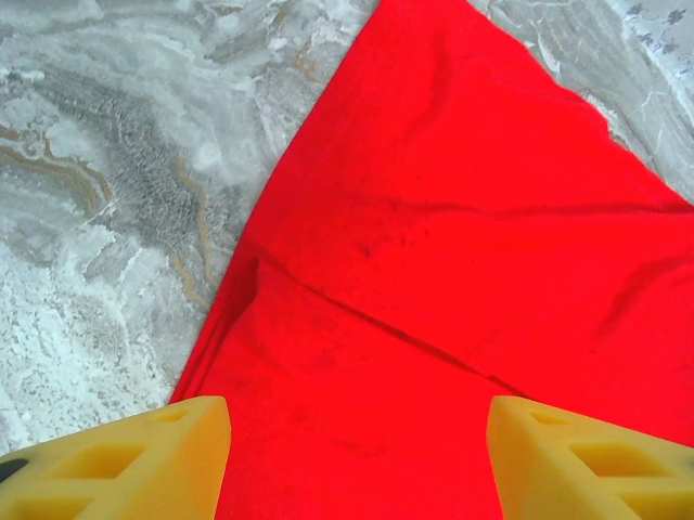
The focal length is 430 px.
* **the red cloth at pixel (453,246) distance (gripper tips):** 16.4 cm
